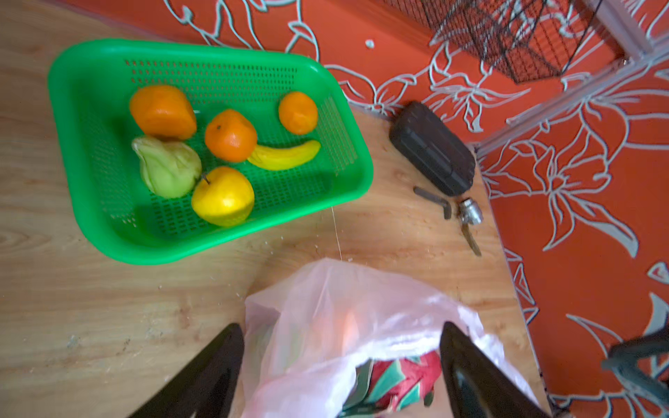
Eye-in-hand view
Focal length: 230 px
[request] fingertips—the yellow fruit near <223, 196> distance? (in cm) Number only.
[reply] 26.3
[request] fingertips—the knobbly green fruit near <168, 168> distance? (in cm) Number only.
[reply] 30.9
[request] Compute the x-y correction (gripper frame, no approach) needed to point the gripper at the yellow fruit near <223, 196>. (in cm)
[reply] 14.7 left, 4.4 down
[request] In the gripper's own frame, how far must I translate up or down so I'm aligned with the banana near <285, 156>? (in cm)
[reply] 3.1 down
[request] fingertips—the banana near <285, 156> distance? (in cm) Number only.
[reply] 35.7
